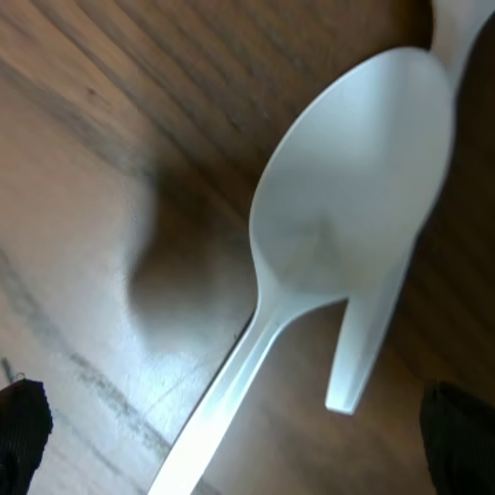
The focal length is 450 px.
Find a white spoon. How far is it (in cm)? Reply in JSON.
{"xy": [356, 165], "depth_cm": 10.5}
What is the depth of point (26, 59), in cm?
11.4
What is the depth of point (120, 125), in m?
0.115
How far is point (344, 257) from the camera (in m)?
0.113
